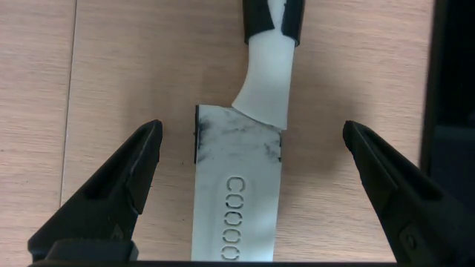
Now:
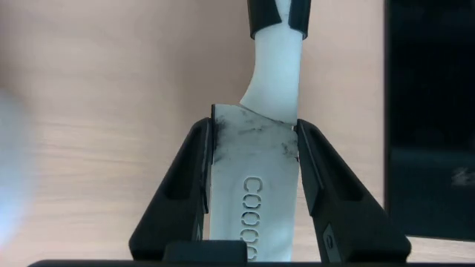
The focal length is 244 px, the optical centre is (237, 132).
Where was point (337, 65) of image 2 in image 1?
out of view
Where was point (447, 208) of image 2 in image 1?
out of view
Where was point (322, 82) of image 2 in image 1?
[326, 22]
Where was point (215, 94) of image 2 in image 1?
[151, 39]
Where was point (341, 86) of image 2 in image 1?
[356, 29]
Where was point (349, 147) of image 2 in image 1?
hidden
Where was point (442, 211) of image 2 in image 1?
out of view
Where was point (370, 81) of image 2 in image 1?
[402, 22]
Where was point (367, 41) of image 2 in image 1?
out of view
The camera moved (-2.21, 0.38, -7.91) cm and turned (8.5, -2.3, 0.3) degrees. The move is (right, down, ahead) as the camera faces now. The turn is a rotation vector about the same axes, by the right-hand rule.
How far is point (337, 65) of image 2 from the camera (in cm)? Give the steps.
In image 1: out of view, so can't triangulate
Depth by eye ≈ 22.2 cm
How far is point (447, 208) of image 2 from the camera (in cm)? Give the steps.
In image 1: out of view, so can't triangulate
Depth by eye ≈ 20.2 cm
